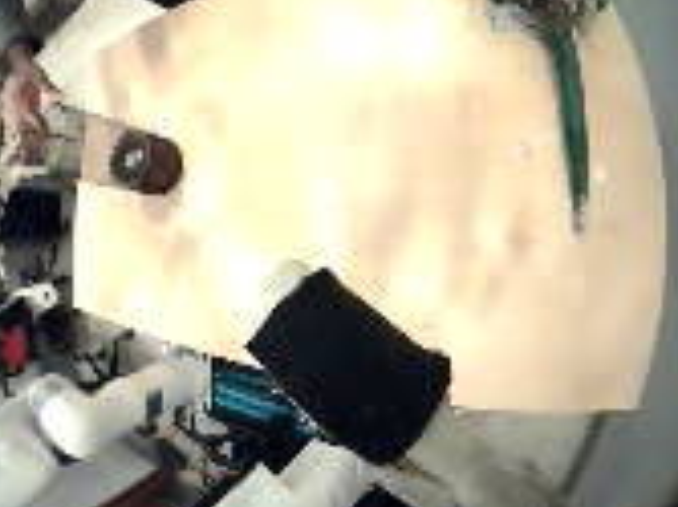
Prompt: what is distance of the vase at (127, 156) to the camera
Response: About 0.377 meters.

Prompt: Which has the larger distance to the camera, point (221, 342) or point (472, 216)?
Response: That would be point (221, 342).

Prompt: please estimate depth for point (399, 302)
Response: 0.442 meters or so.

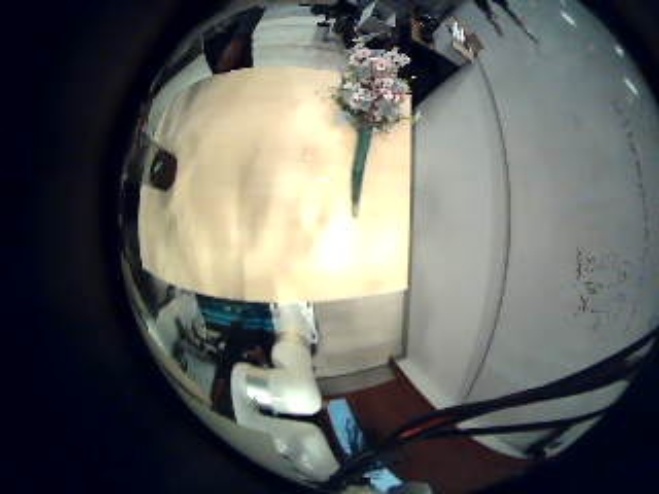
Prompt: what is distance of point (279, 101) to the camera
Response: About 0.320 meters.

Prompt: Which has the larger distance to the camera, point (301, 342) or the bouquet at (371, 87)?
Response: That would be the bouquet at (371, 87).

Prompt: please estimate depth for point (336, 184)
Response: 0.413 meters or so.

